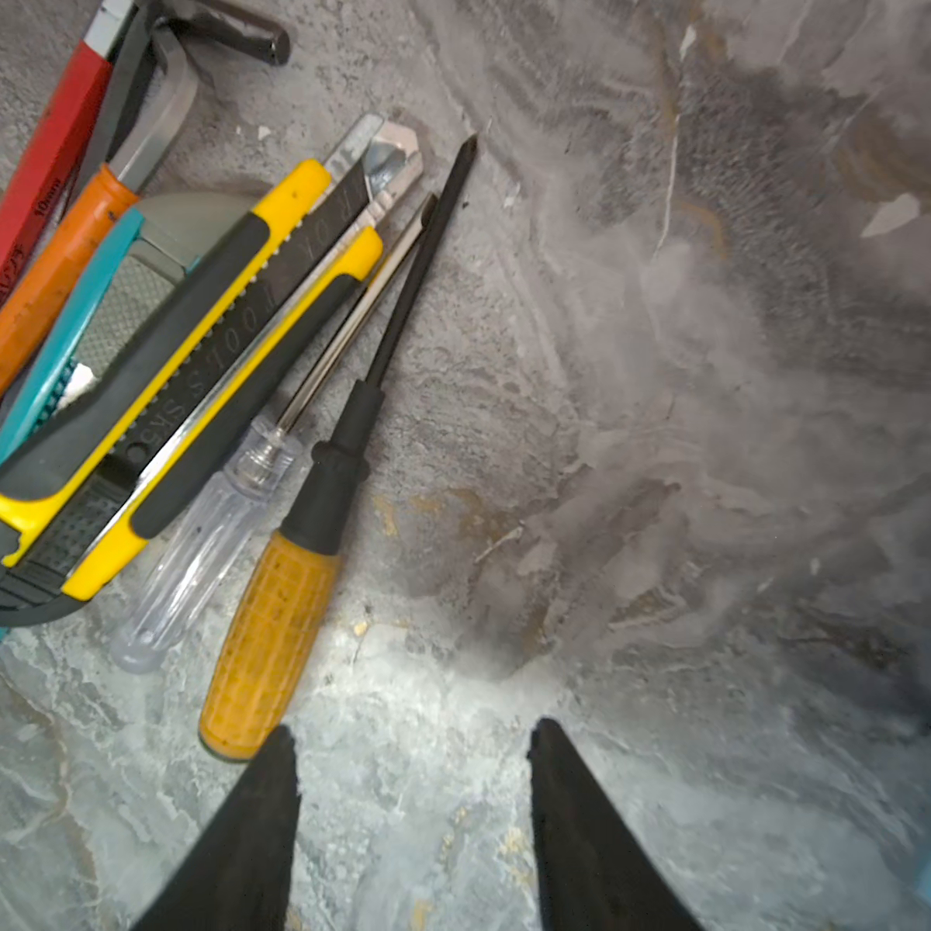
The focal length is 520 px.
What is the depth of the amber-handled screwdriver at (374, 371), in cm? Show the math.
Actual size ≈ 16.0 cm
Edge pixels: (224, 756), (464, 143)
Size in the image = √((464 − 224)² + (756 − 143)²) = 658 px
Distance = focal length × actual size ÷ size in the image = 520 × 16.0 ÷ 658 = 12.6 cm
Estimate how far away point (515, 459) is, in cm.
13.8
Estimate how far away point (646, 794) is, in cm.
13.5
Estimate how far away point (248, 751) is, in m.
0.132
